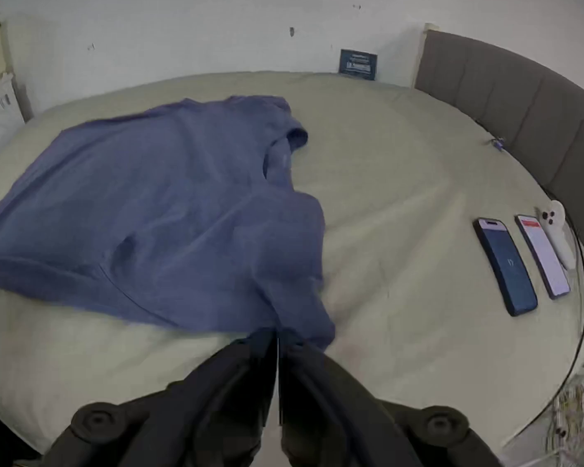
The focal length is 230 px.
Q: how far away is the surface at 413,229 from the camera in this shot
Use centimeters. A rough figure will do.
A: Estimated at 26 centimetres.
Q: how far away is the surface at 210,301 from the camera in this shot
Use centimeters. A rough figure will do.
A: Estimated at 18 centimetres.
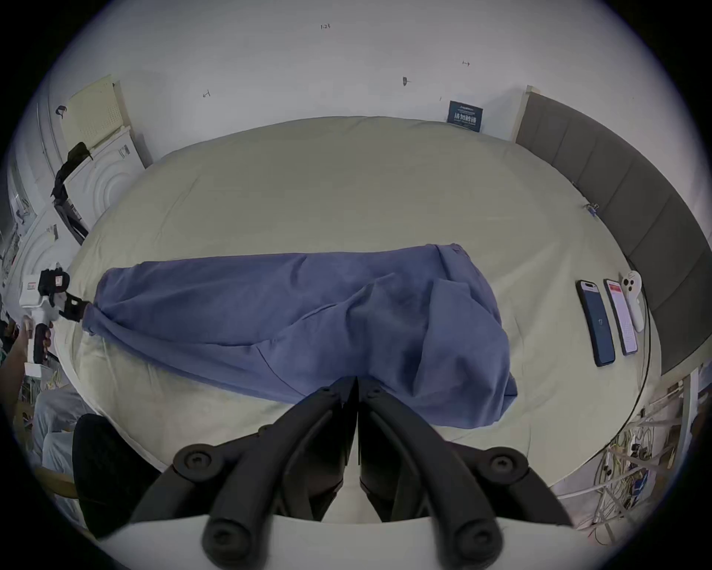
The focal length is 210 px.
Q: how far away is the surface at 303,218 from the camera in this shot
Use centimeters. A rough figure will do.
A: Estimated at 29 centimetres.
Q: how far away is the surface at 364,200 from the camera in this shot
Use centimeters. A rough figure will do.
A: Estimated at 31 centimetres.
